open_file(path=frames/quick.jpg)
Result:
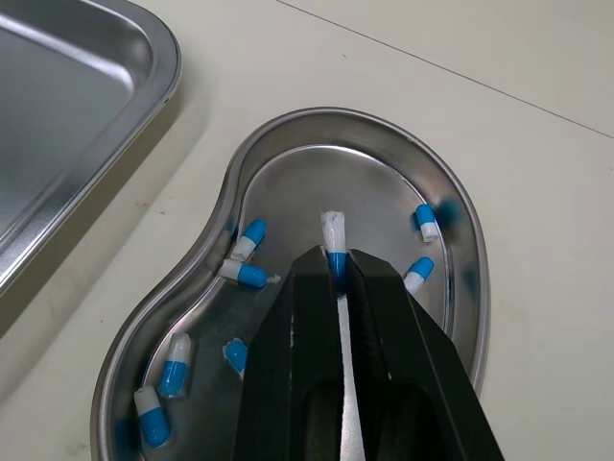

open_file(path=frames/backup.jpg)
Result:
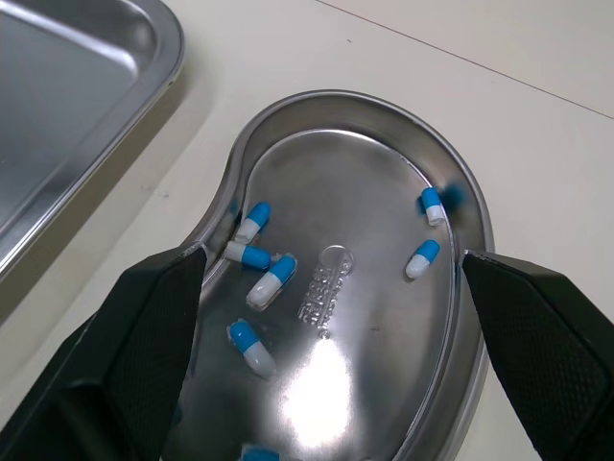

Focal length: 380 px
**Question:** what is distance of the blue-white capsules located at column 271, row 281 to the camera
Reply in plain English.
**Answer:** From the lens, the blue-white capsules located at column 271, row 281 is about 143 mm away.

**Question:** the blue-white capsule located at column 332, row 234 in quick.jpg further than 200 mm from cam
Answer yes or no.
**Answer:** no

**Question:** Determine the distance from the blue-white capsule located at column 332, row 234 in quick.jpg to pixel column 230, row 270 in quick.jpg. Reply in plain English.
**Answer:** Taking depth into account, the blue-white capsule located at column 332, row 234 in quick.jpg and pixel column 230, row 270 in quick.jpg are 50 mm apart.

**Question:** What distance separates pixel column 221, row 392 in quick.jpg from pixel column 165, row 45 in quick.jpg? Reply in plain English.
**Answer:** Straight-line distance, pixel column 221, row 392 in quick.jpg to pixel column 165, row 45 in quick.jpg: 159 mm.

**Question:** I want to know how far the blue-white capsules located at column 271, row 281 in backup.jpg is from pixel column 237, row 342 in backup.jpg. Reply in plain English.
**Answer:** The actual distance between the blue-white capsules located at column 271, row 281 in backup.jpg and pixel column 237, row 342 in backup.jpg is close to 25 mm.

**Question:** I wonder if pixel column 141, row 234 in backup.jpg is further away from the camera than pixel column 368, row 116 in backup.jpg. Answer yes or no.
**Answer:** no

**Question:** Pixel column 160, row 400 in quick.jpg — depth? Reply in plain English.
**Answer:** The distance from the camera to pixel column 160, row 400 in quick.jpg is 125 mm.

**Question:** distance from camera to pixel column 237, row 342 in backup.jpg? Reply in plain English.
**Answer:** The depth of pixel column 237, row 342 in backup.jpg is 132 mm.

